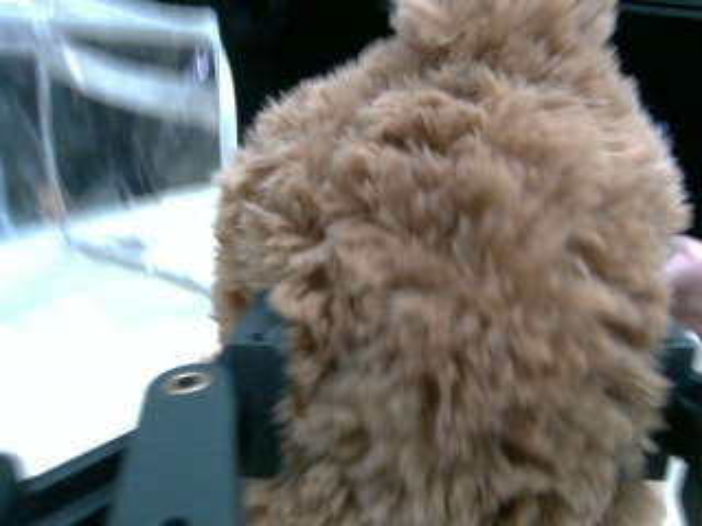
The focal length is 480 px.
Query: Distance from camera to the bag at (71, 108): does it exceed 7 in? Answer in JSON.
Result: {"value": true}
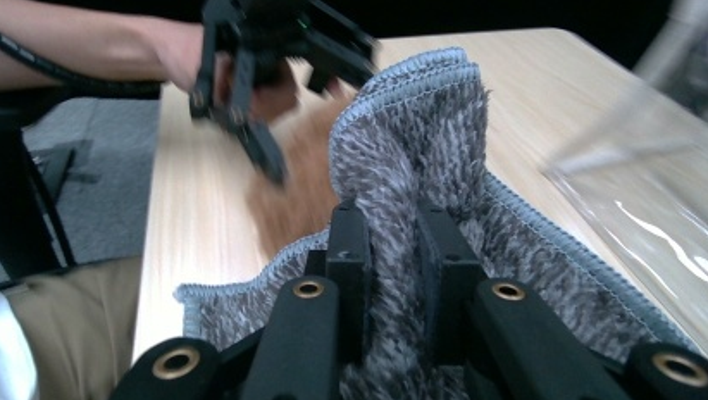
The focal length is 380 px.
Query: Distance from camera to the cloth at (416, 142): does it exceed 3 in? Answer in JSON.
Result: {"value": true}
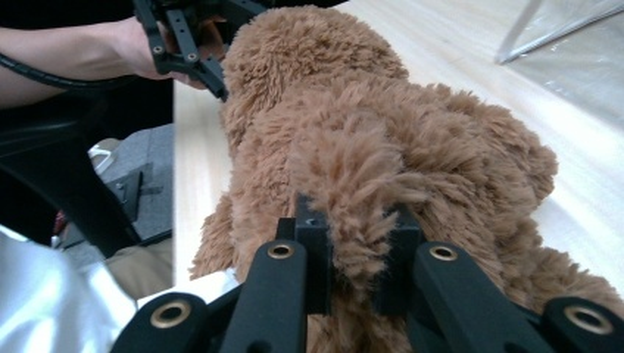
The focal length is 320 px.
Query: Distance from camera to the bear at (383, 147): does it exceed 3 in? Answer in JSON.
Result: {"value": true}
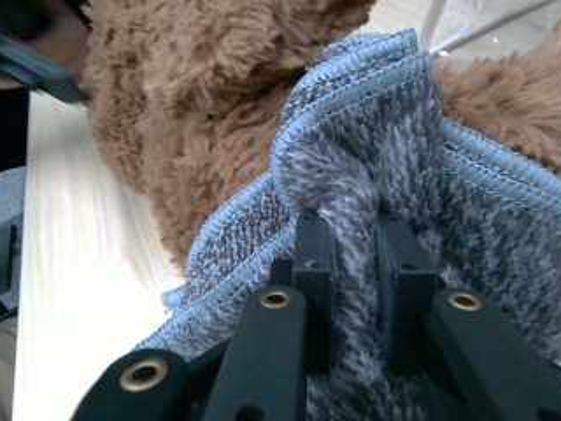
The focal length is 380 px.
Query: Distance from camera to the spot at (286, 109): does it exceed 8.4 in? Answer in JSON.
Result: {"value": false}
